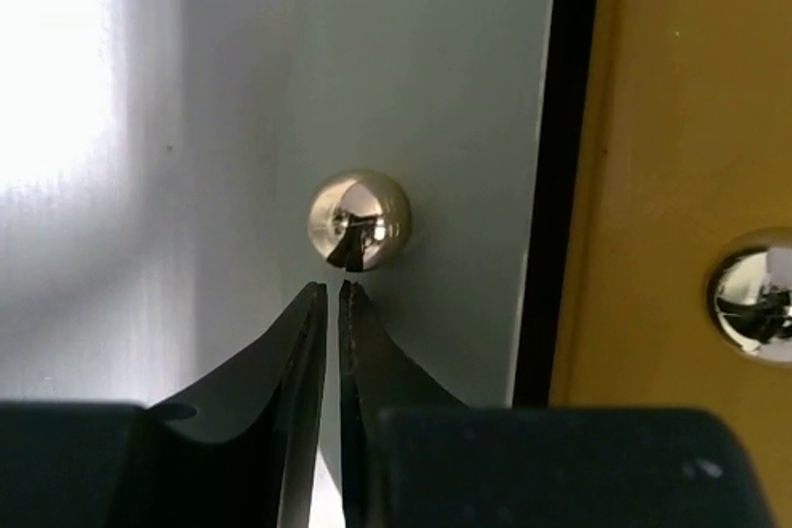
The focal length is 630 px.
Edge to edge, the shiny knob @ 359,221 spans 2 cm.
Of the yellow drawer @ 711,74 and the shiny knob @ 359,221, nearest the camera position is the yellow drawer.
